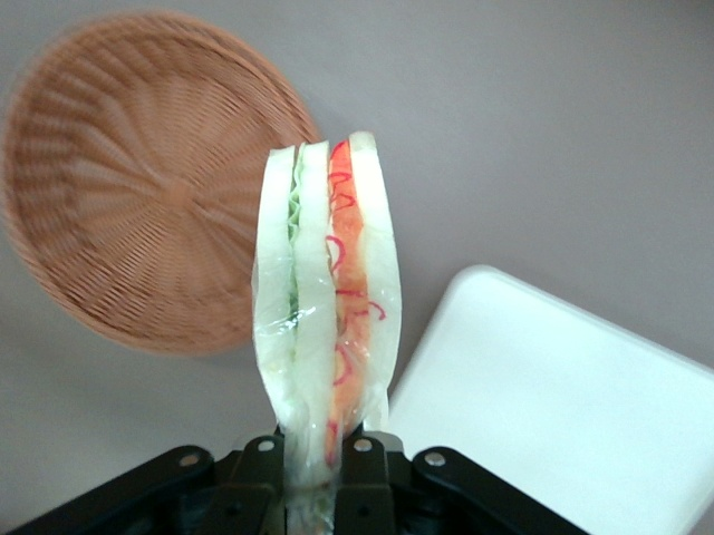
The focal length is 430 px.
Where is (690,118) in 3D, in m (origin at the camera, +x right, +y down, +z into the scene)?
(0.315, -0.148, 0.411)

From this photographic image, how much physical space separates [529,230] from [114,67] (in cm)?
41.6

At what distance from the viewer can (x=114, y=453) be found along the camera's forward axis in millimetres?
492

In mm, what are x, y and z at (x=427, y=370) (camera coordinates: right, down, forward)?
(73, 104, 464)

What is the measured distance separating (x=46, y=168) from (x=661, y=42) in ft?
1.907

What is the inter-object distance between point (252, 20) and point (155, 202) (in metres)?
0.194

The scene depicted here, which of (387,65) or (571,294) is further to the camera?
(571,294)

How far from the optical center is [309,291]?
0.135m

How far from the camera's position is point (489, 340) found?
17.95 inches

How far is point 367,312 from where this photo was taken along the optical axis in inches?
5.31

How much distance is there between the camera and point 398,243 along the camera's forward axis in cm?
43.9

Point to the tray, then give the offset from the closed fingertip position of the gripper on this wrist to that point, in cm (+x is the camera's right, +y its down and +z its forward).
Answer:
(558, 414), offset (23.0, 10.3, 31.0)

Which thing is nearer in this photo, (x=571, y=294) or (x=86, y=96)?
(x=86, y=96)

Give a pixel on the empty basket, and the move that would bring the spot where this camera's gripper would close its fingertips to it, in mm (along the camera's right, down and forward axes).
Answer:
(134,177), offset (-207, -145, 254)

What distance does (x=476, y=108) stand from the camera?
411 millimetres

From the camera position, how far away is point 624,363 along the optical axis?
461mm

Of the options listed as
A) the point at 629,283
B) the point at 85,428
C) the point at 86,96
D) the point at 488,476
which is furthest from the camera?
the point at 85,428

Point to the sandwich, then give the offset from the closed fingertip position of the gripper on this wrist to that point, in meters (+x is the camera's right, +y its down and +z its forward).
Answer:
(325,300), offset (0.001, -0.044, -0.029)

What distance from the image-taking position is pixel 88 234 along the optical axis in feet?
1.399

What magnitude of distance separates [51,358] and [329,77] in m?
0.418
